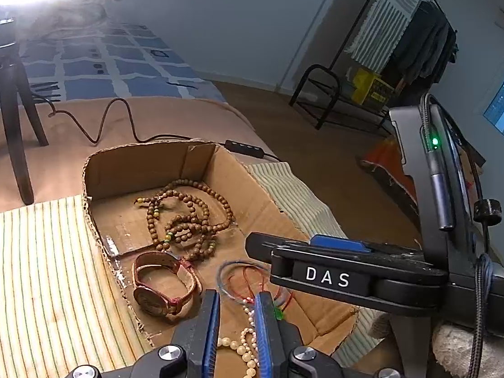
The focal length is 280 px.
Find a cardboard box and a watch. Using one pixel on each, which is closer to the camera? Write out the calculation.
Cardboard box: pixel (122, 174), depth ≈ 27.5 cm
Watch: pixel (155, 303), depth ≈ 21.1 cm
Depths: 21.1 < 27.5
Closer: watch
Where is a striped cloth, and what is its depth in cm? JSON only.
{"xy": [44, 293], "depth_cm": 19.4}
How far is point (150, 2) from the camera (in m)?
1.063
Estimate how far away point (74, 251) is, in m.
0.231
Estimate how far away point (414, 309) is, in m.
0.089
